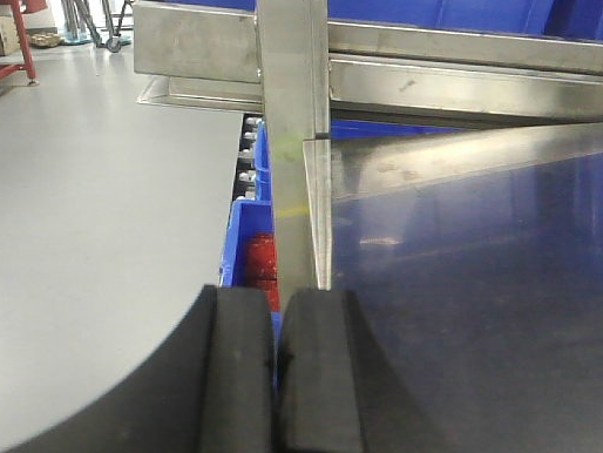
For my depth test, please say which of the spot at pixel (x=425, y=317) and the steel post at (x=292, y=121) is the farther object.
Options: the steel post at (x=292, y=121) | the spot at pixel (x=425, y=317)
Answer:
the steel post at (x=292, y=121)
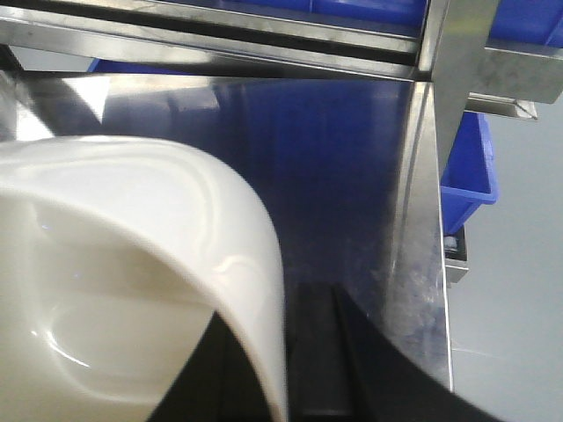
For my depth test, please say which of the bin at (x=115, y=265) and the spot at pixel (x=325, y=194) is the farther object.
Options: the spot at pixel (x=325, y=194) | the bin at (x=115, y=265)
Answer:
the spot at pixel (x=325, y=194)
